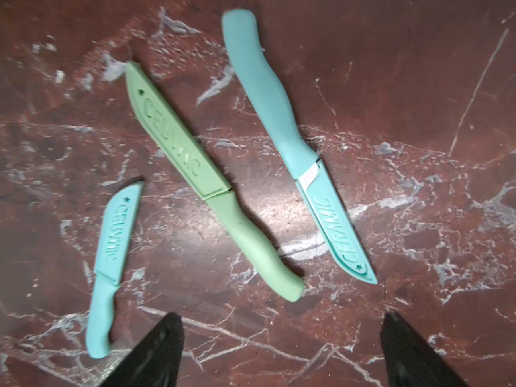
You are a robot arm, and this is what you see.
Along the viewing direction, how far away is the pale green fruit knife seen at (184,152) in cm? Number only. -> 16.4
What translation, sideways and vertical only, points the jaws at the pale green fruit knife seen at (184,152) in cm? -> left by 6.0 and up by 2.5
